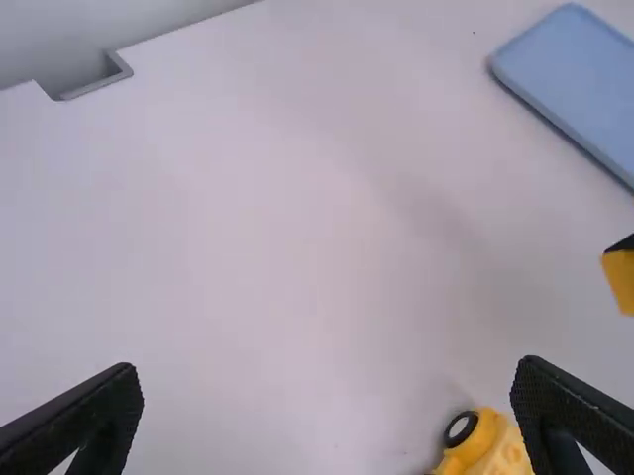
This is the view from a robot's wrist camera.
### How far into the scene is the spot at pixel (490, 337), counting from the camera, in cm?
~29.2 cm.

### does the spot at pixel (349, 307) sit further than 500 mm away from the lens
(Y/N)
N.

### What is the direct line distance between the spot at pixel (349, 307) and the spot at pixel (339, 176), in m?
~0.113 m.

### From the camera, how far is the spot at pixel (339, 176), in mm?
~325 mm.

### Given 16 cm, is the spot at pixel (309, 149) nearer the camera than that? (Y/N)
N.

